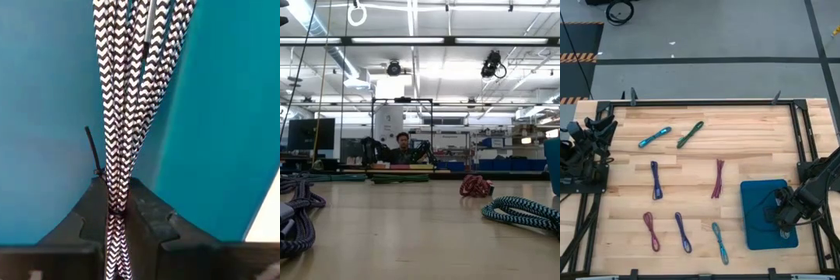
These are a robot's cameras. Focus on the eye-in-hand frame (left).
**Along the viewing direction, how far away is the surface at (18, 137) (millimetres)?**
The surface at (18, 137) appears at a camera distance of 132 millimetres.

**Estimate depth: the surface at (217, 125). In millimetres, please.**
Measured from the camera, the surface at (217, 125) is 131 millimetres away.

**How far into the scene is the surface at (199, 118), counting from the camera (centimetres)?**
The camera is separated from the surface at (199, 118) by 13.1 centimetres.

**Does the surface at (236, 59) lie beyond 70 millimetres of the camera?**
Yes.

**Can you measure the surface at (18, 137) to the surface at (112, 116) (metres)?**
The distance of the surface at (18, 137) from the surface at (112, 116) is about 0.073 metres.

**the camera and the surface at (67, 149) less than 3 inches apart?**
No.

